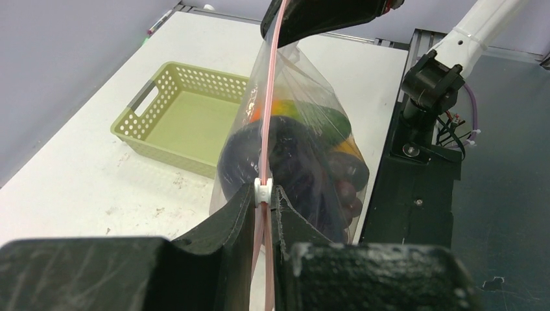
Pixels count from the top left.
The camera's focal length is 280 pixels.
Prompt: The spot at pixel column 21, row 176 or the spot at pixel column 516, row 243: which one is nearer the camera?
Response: spot at pixel column 516, row 243

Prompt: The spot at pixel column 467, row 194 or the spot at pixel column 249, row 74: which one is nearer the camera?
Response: spot at pixel column 467, row 194

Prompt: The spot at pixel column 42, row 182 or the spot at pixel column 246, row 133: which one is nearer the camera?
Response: spot at pixel column 246, row 133

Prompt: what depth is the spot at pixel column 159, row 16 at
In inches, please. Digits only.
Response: 34.5

